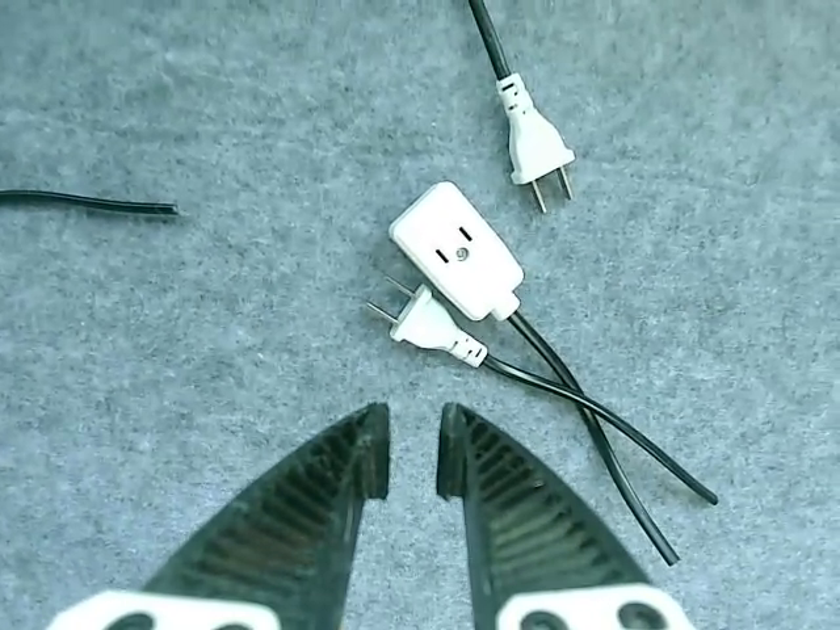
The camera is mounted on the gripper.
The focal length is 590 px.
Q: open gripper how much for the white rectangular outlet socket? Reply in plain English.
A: The span of the white rectangular outlet socket from edge to edge is 3.0 cm.
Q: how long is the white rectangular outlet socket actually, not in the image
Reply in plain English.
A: The object referred to as the white rectangular outlet socket is roughly 5.7 cm long.
